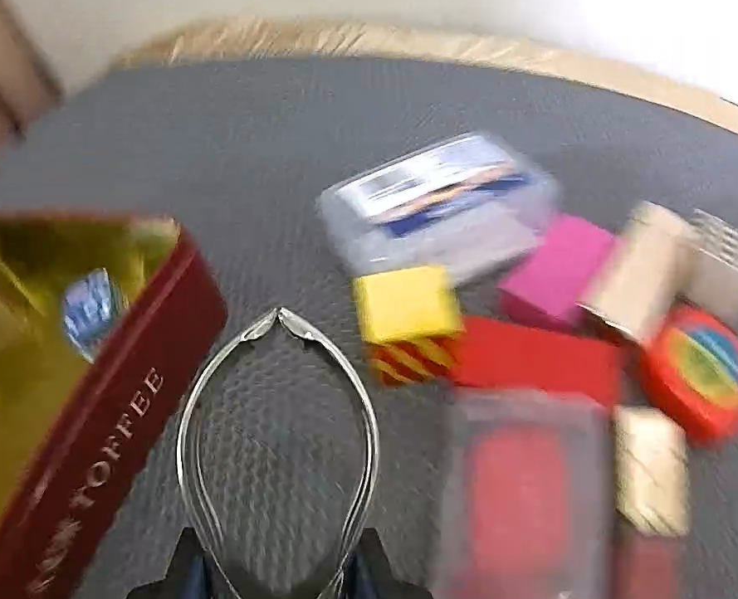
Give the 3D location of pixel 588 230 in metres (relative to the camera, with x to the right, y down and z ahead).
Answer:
(0.098, -0.035, 0.213)

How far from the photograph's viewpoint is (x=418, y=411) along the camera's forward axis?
18.4cm

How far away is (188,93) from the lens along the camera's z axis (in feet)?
1.366

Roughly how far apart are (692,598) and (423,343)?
0.133 metres

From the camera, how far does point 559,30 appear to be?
385mm

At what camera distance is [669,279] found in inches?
7.59

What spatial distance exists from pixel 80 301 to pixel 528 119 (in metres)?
0.283

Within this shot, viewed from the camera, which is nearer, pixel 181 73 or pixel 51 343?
pixel 51 343

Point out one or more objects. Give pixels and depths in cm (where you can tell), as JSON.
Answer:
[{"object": "red toffee tin", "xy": [83, 473], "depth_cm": 14.9}, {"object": "clear plastic case", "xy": [438, 203]}]

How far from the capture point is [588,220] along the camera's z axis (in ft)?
0.787

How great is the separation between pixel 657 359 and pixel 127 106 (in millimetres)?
477

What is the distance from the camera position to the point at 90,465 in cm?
15.2

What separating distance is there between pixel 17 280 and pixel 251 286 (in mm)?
155

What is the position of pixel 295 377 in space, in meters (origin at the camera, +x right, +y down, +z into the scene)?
(-0.030, 0.031, 0.201)

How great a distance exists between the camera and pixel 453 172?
0.724 feet

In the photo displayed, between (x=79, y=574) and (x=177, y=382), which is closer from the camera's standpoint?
(x=79, y=574)

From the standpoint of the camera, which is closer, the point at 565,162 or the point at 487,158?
the point at 487,158

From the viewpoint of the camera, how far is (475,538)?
0.445 ft
